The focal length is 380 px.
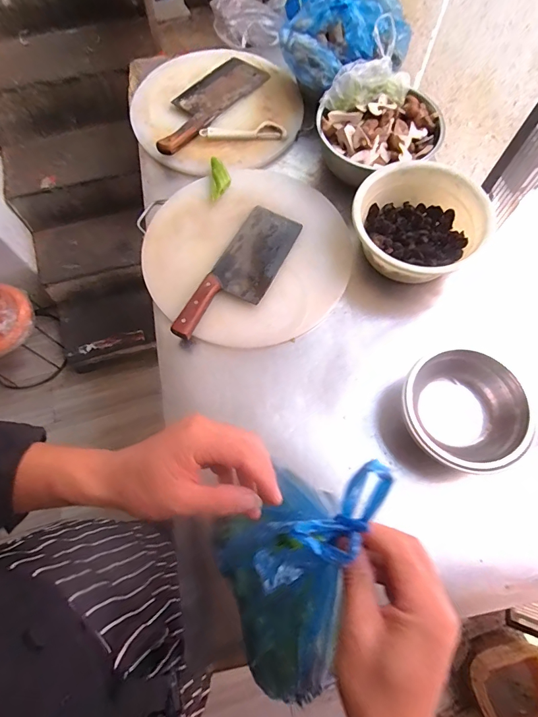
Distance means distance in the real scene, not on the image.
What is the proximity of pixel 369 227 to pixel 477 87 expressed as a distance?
1.694 ft

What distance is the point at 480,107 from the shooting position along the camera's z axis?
0.867 m

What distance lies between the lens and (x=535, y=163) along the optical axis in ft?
2.418

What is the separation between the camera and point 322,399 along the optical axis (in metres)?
0.605

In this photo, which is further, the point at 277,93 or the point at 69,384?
the point at 69,384

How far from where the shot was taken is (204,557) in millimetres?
473

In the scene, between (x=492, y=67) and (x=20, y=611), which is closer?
(x=20, y=611)

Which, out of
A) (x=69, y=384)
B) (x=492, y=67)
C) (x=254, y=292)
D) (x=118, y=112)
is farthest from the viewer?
(x=69, y=384)

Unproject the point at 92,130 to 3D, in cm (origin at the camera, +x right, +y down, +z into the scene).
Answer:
(-65.2, -84.2, 141.7)

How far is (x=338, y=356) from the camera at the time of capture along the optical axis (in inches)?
24.73

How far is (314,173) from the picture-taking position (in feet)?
2.586

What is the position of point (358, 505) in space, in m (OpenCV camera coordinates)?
(0.068, 0.112, 0.292)

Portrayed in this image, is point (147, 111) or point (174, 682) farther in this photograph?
point (147, 111)

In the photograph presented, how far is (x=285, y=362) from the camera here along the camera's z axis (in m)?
0.627

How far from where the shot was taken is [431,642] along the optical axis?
0.794ft

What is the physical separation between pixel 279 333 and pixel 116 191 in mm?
1176

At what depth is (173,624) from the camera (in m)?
0.480

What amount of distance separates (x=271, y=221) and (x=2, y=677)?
0.679 meters

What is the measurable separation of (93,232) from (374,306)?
3.853 feet

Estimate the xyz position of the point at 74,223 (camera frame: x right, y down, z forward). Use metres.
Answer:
(-0.761, -0.529, 1.497)

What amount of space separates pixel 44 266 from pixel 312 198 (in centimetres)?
113.3

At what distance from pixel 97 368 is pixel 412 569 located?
149.8cm

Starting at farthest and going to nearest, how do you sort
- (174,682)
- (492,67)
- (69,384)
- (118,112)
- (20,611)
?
(69,384) → (118,112) → (492,67) → (174,682) → (20,611)
